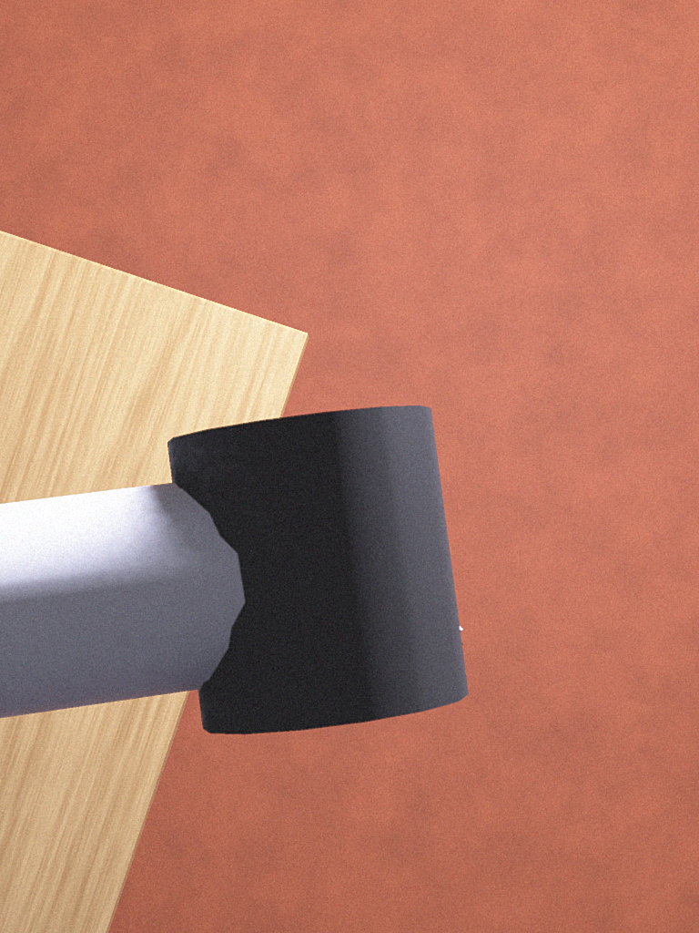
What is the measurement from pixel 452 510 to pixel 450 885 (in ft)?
1.425

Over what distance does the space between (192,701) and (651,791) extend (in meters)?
0.544

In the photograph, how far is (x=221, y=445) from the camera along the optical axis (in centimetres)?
42.0

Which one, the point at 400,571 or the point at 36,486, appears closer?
the point at 400,571

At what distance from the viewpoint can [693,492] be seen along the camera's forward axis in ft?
6.381

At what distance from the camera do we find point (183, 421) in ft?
3.380

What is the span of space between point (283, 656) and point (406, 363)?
1.551 m

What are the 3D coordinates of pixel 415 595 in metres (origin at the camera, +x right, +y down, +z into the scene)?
(0.017, 0.033, 0.422)

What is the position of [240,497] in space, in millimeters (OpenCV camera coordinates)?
(-27, 8, 418)

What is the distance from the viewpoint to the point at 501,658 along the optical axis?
1.938 metres

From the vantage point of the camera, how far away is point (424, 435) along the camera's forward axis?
1.426 feet

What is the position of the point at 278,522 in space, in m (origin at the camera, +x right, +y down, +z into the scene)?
(-0.018, 0.014, 0.414)

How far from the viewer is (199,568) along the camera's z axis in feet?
1.367

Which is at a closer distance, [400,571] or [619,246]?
[400,571]

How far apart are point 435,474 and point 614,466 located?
153.2 cm

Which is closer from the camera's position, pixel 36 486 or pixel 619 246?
pixel 36 486

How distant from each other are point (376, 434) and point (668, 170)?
162.1 cm

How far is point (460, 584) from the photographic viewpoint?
6.369ft

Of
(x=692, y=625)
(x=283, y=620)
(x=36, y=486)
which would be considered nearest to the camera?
(x=283, y=620)

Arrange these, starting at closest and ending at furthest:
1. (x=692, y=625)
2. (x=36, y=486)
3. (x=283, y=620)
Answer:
1. (x=283, y=620)
2. (x=36, y=486)
3. (x=692, y=625)

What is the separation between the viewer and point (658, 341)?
1.953 meters

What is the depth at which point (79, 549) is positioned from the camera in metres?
0.416

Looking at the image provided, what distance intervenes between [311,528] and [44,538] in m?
0.067
